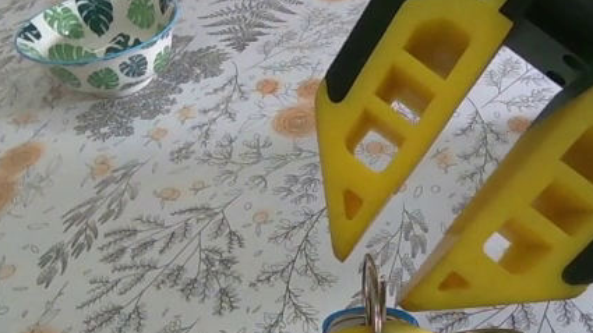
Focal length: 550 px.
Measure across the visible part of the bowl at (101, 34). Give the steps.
True size ≈ 11.8 cm
Edges: (16, 35), (170, 43)
Size in pixels = √((170 − 16)² + (43 − 35)²) = 154 px
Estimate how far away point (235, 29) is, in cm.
51.8
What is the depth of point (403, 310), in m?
0.119
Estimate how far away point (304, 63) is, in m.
0.466
